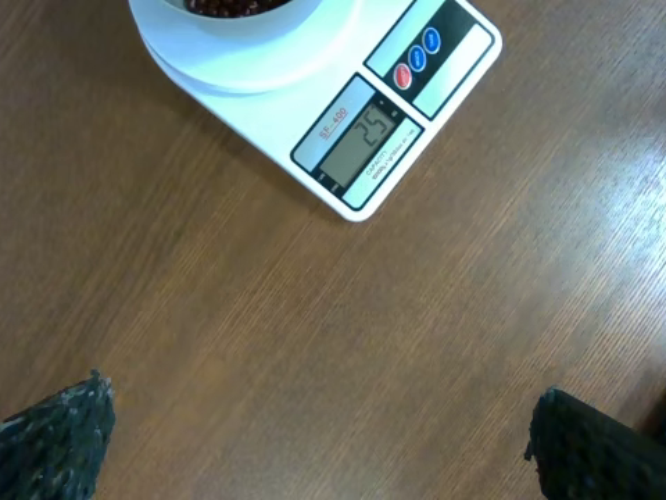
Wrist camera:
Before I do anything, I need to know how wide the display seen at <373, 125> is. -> 2.1 centimeters
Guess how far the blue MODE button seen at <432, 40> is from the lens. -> 28.0 centimeters
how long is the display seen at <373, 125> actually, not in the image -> 5.1 centimeters
